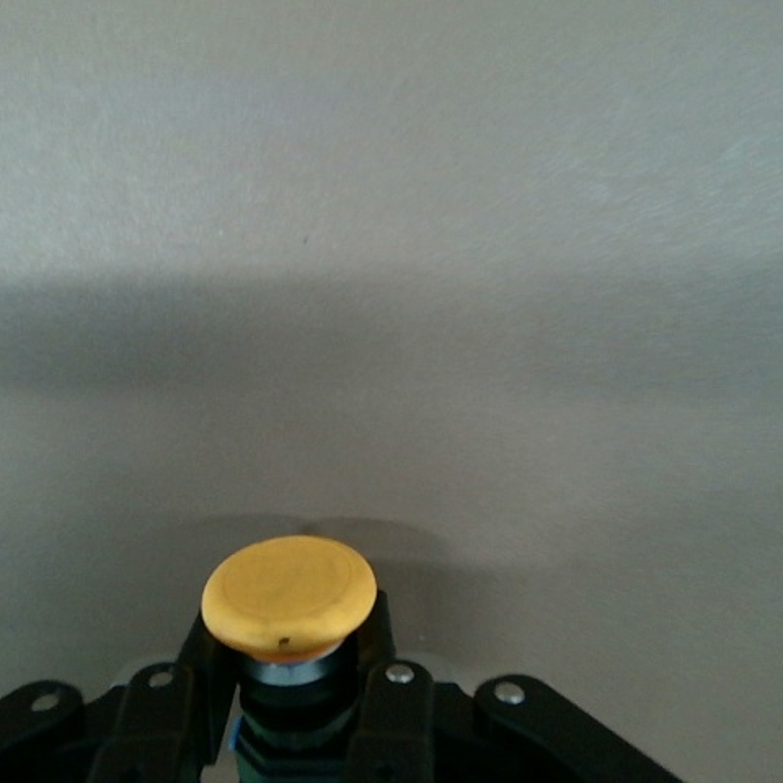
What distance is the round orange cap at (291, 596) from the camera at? Around 13.6 centimetres.
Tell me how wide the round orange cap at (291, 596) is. Best guess: 3.8 centimetres.
